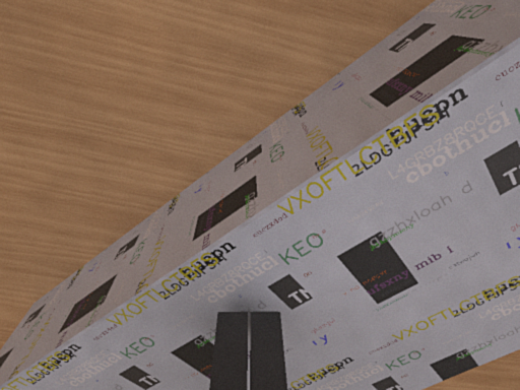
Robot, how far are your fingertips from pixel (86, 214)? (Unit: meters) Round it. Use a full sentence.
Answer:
The gap between the jaw tips and pixel (86, 214) is about 0.10 meters.
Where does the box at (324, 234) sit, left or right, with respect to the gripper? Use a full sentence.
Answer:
To line up with the box at (324, 234), the gripper must shift right.
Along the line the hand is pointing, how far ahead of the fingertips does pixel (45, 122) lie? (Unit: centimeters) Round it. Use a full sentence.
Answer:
Counting only the direction the gripper points, pixel (45, 122) is ahead of the jaw tips by 6 centimeters.
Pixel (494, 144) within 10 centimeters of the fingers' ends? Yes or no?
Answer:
yes
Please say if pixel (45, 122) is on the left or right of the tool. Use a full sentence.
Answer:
The lateral correction needed for pixel (45, 122) is to the left.
